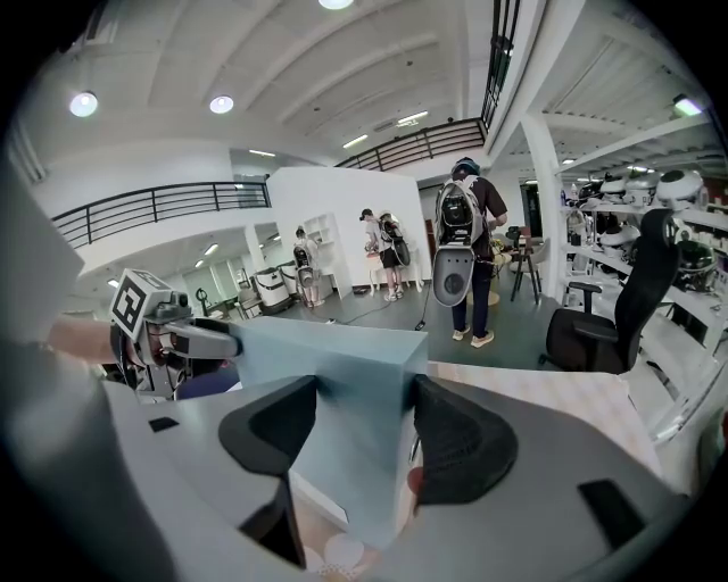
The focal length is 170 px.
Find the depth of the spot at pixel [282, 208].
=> 4.28m
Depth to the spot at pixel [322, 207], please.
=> 3.74m
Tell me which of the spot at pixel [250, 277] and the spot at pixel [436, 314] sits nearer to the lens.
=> the spot at pixel [436, 314]
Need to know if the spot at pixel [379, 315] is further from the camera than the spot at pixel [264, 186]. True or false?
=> false
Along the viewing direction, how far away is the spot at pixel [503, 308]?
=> 1.82m
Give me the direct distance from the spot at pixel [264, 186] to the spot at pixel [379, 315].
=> 5.21m
